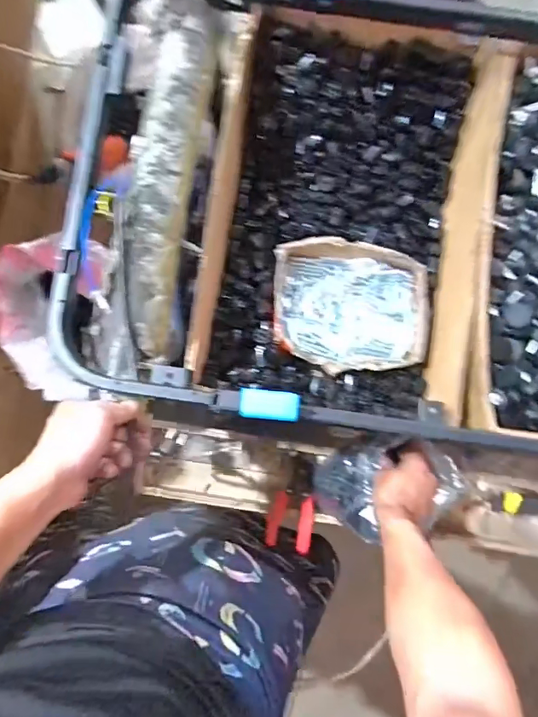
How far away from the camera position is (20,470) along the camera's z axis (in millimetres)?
391

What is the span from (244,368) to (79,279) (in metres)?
0.222

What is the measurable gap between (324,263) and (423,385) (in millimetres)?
212

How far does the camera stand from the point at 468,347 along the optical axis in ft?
1.814

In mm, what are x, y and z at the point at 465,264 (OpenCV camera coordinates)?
(238, -113, 582)

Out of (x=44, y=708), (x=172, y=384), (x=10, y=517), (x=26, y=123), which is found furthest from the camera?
(x=26, y=123)

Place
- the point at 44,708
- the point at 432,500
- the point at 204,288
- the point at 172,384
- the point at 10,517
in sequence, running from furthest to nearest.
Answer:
the point at 432,500 → the point at 204,288 → the point at 172,384 → the point at 10,517 → the point at 44,708

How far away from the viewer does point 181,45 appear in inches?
22.53

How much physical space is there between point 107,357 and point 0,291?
0.590 feet

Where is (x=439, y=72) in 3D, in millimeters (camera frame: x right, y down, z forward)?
(227, -382, 648)

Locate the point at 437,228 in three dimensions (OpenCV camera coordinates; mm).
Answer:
(236, -181, 675)

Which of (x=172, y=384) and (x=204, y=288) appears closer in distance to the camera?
(x=172, y=384)

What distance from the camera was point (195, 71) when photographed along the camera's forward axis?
584 millimetres

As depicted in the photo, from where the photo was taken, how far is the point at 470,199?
598mm

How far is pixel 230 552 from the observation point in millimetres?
603

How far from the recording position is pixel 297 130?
673 mm

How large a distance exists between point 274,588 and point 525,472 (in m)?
0.528

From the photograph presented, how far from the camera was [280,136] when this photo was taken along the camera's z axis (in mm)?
675

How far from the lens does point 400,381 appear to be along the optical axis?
62.3cm

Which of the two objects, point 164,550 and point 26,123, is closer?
point 164,550

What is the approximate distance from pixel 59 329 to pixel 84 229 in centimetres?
11.2

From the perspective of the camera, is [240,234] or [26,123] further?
[26,123]

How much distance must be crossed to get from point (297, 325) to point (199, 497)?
35.9cm
